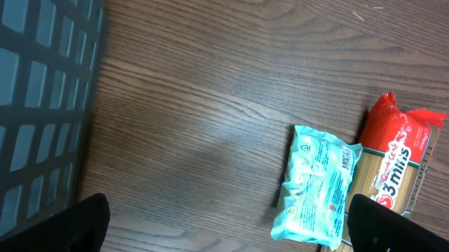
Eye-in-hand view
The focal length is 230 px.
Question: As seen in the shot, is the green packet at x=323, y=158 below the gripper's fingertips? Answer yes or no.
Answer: no

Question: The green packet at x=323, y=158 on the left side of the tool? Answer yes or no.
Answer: no

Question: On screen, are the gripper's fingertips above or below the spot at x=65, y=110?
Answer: below

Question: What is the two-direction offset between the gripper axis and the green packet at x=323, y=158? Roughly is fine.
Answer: right 11 centimeters, then down 7 centimeters

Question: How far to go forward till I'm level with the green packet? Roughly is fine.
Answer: 14 centimeters

